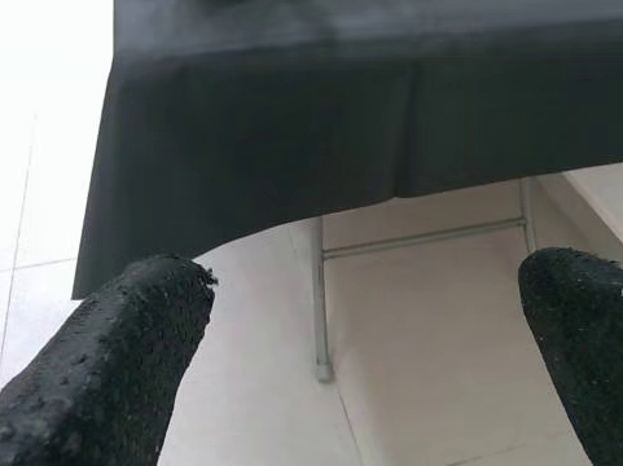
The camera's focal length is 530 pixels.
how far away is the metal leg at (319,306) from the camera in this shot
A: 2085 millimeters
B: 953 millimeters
B: 953 millimeters
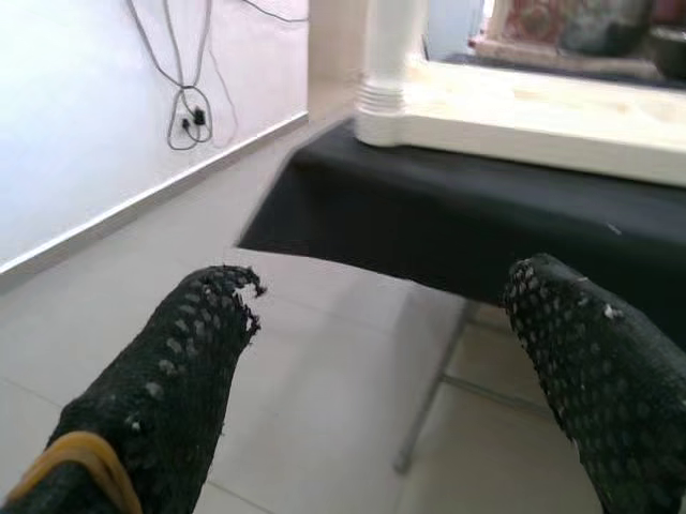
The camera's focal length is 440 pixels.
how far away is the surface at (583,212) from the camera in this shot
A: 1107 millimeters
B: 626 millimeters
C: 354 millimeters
C: 354 millimeters
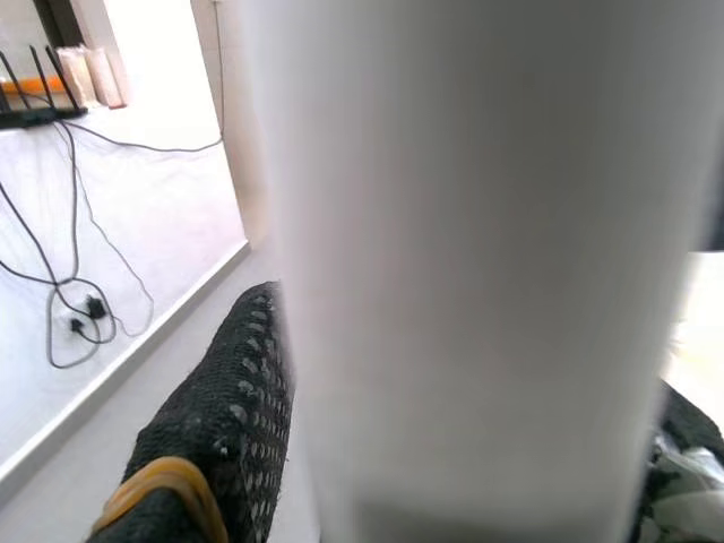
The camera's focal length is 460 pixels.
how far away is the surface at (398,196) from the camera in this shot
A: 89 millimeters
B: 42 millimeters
A: 89 millimeters
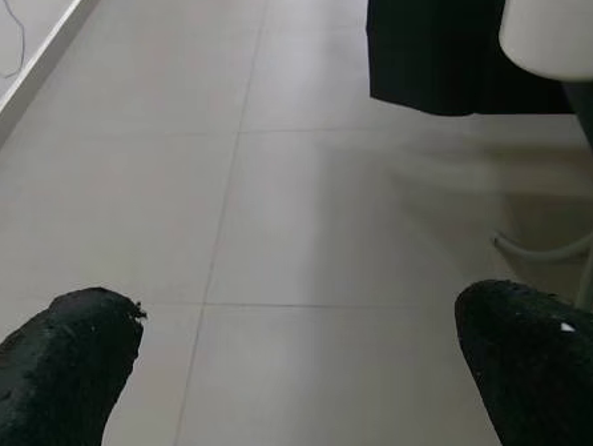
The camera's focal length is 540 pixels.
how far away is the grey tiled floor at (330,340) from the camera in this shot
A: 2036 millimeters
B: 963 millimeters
B: 963 millimeters
